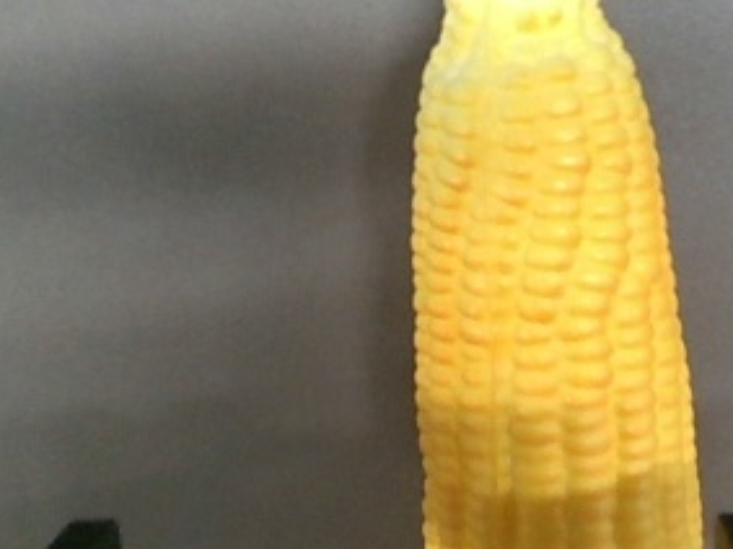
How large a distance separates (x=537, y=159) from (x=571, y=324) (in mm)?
27

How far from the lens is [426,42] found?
0.181 m

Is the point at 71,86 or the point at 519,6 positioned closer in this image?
the point at 519,6

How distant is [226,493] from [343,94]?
0.277ft

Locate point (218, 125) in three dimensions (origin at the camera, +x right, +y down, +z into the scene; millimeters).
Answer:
(-27, -28, 189)

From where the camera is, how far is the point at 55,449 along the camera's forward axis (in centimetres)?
21.2

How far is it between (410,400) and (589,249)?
0.061m

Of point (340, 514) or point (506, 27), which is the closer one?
point (506, 27)

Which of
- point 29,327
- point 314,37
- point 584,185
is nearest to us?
point 584,185

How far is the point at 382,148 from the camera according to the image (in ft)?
0.616

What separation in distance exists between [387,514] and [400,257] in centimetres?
5.4

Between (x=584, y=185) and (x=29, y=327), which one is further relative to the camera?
(x=29, y=327)

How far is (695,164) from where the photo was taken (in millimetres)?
182

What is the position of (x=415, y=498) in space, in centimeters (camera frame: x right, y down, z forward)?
(1.0, 4.5, 20.8)

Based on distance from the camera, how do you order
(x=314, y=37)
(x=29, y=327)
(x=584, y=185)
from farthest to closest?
(x=29, y=327) > (x=314, y=37) > (x=584, y=185)

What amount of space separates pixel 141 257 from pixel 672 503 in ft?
0.352

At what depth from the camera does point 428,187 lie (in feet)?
0.541

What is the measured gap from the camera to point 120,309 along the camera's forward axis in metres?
0.202

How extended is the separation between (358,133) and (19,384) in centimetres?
8.4

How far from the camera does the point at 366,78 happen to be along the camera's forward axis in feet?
0.604

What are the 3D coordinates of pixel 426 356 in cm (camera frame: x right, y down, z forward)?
(1.0, 1.4, 17.3)

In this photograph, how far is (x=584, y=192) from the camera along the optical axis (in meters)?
0.153

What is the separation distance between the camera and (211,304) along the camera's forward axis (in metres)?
0.200
